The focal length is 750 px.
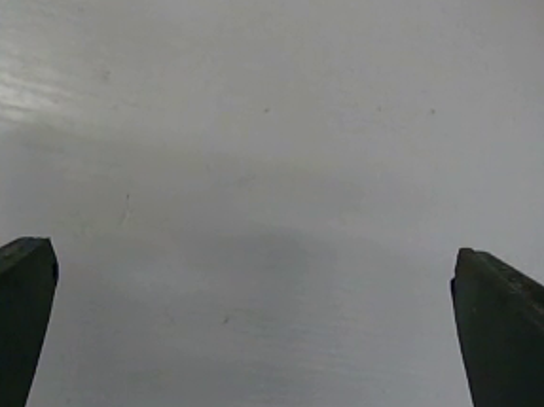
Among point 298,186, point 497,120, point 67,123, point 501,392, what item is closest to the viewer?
point 501,392

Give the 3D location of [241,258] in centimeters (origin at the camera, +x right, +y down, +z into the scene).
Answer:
(-1.0, 1.8, 24.8)

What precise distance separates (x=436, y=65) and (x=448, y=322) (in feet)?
0.31

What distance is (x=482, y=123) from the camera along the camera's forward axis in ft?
0.91

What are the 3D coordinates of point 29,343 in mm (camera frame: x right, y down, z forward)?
(-45, 26, 139)

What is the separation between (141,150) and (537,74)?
0.16 metres

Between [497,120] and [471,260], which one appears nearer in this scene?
[471,260]

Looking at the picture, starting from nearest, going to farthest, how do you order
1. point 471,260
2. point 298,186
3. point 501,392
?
point 501,392 < point 471,260 < point 298,186

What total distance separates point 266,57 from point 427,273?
9.8 cm

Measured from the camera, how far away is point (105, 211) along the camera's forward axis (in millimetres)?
232

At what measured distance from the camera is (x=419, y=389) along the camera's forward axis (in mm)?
275

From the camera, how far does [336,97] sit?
0.26 metres

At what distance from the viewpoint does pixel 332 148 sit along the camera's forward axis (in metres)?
0.26

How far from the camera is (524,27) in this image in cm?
28.2

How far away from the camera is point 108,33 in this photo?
229mm

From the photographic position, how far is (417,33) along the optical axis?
0.874 feet

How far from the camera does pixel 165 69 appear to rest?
0.773 ft

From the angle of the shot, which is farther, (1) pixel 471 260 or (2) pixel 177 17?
(2) pixel 177 17

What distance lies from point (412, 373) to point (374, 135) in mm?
88

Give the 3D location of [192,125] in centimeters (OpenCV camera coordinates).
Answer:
(-2.5, -2.5, 24.0)

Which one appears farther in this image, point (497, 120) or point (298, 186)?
point (497, 120)

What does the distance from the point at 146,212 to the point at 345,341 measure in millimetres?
84

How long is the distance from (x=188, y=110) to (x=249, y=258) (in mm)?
53
